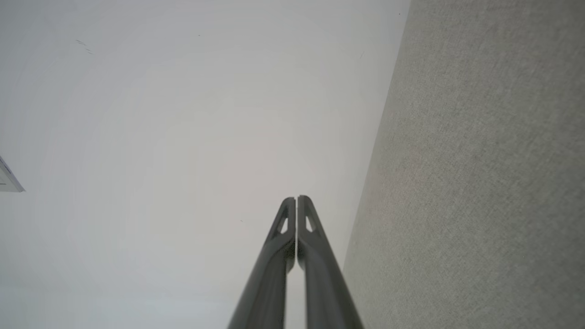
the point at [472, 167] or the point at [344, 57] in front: the point at [472, 167]
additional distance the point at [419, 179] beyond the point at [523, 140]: 111 millimetres
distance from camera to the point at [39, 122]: 500 millimetres
